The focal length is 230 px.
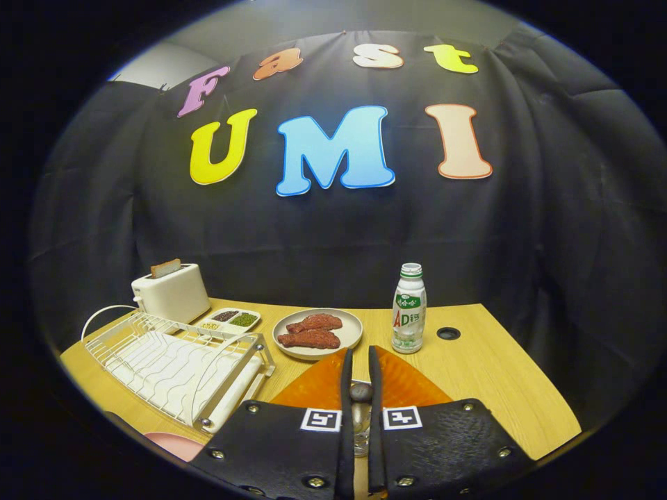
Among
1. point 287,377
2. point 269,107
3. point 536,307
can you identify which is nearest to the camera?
point 287,377

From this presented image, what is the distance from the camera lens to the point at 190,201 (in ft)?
2.295

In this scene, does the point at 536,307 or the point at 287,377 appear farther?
the point at 536,307

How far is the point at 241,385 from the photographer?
28.0cm

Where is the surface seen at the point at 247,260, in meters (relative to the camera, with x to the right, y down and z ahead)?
(-0.276, 0.037, 0.693)

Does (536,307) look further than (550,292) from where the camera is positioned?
Yes

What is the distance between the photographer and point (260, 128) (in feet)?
2.050

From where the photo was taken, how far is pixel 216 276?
721 millimetres

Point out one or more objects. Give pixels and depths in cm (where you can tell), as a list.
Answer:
- orange plate [322,385]
- empty white rack [176,364]
- bottle [409,309]: 35.5 cm
- spoon [360,403]

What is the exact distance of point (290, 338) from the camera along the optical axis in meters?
0.439

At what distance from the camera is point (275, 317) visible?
1.928ft

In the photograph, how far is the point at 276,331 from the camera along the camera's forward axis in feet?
1.524

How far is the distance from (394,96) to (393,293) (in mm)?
689

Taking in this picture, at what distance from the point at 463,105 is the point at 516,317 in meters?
0.821

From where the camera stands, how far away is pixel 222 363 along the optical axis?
354 mm

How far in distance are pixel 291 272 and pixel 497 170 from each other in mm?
703

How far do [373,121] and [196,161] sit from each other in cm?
64.1

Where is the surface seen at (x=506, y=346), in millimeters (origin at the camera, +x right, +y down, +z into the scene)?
(343, 225, 319)
